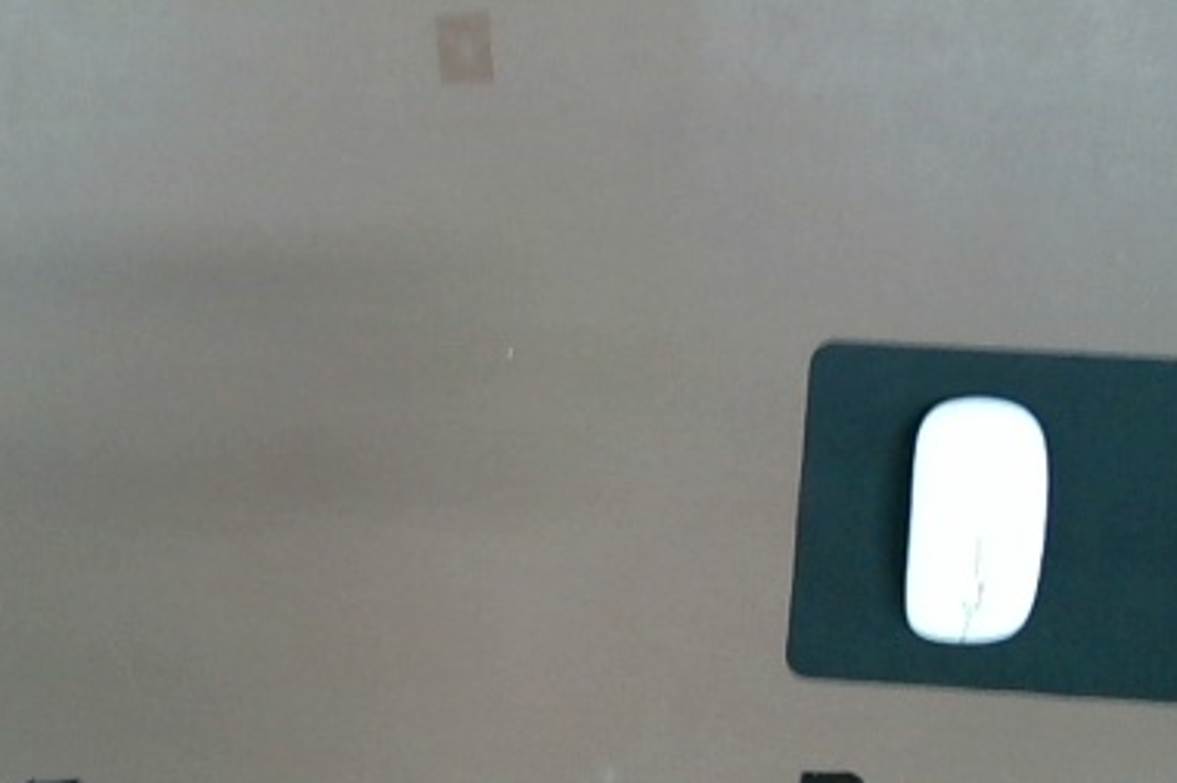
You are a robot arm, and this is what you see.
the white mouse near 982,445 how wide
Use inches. 2.3 inches
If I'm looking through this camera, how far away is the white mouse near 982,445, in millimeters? 535 millimeters
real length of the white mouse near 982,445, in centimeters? 11.3 centimeters
